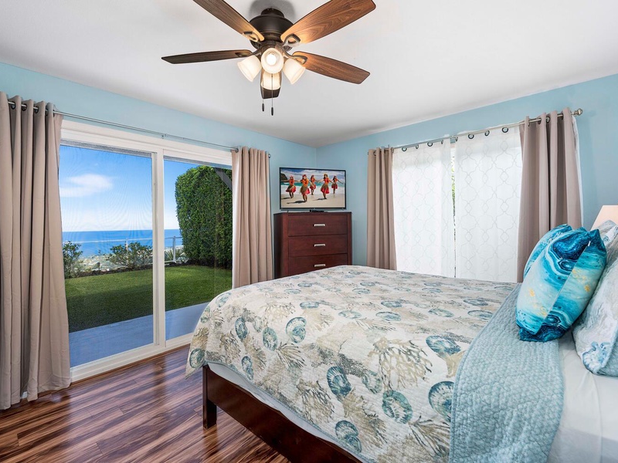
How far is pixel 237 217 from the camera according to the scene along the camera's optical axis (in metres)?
3.48

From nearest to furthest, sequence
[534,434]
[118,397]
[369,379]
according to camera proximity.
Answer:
1. [534,434]
2. [369,379]
3. [118,397]

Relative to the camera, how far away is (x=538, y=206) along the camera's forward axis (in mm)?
2625

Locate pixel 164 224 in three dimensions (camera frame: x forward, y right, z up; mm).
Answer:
(3091, -1515, 77)

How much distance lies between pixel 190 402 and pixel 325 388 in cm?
143

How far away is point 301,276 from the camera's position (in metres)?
2.36

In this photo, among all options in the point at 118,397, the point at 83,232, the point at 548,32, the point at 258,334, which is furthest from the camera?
the point at 83,232

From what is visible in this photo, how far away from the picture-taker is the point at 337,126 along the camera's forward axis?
3.68m

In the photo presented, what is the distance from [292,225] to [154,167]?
1.62 metres

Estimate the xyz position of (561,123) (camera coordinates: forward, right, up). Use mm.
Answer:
(2545, 2169, 924)

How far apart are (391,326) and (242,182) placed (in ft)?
8.97

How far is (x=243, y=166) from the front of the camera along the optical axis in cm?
352

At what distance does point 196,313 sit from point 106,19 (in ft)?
9.12

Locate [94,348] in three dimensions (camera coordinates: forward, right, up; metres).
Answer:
(2.68, -1.95, -1.06)

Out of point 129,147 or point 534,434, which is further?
point 129,147

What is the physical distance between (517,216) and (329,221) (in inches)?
78.5

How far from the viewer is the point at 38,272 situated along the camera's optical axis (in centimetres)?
215

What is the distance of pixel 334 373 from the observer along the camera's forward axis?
116 cm

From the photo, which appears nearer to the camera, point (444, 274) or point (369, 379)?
point (369, 379)

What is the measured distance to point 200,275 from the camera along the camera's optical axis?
3.47 metres

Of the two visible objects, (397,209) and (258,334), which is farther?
(397,209)

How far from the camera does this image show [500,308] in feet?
4.52

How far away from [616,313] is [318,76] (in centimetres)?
231
